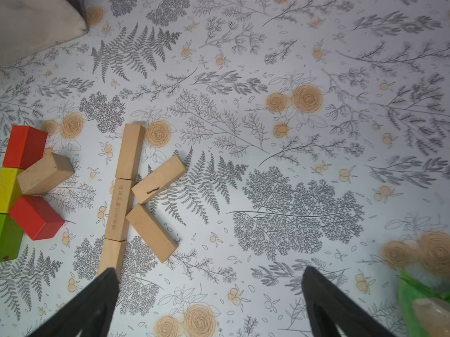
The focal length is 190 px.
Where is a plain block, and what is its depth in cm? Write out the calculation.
Position in the image: (157, 238)
Opposite edges: (133, 208), (170, 255)
Apparent span = sqrt((170 - 133)^2 + (255 - 208)^2) = 60 px
Actual span: about 7.5 cm
Distance from the camera = focal length * actual span / apparent span = 190 * 7.5 / 60 = 23.8 cm
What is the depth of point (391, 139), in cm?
23.8
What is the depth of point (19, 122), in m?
0.321
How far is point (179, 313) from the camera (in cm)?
23.5
